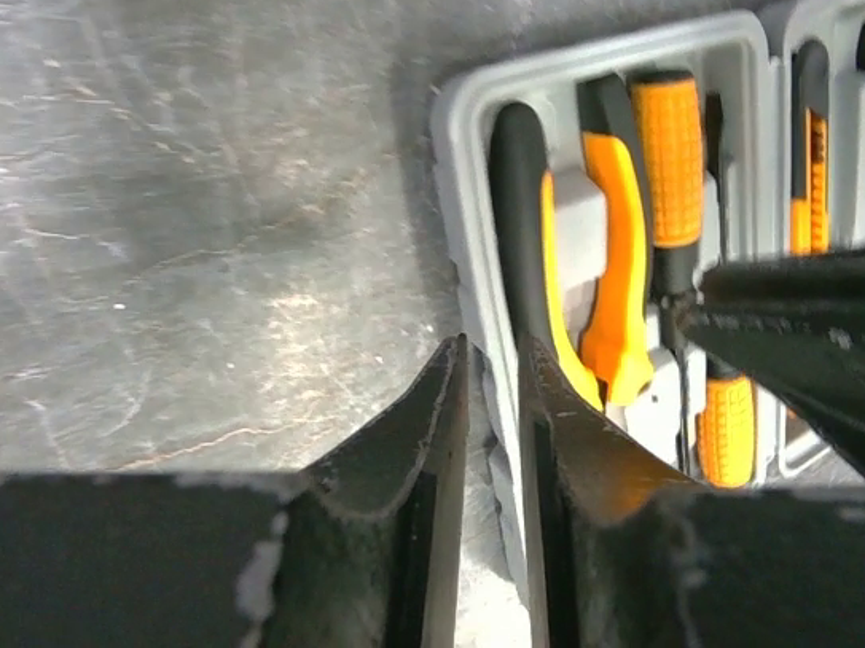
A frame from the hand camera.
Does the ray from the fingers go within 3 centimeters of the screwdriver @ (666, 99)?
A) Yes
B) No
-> B) No
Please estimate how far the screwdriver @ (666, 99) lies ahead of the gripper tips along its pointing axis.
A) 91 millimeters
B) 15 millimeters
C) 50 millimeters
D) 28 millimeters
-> A) 91 millimeters
